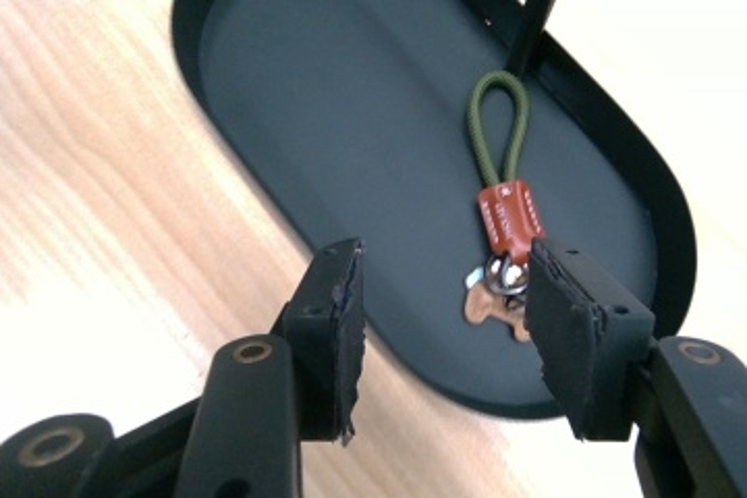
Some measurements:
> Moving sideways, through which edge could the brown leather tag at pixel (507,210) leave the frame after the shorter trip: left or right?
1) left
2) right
2
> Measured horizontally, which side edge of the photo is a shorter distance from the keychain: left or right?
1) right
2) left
1
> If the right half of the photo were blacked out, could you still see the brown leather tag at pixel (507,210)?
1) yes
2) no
2
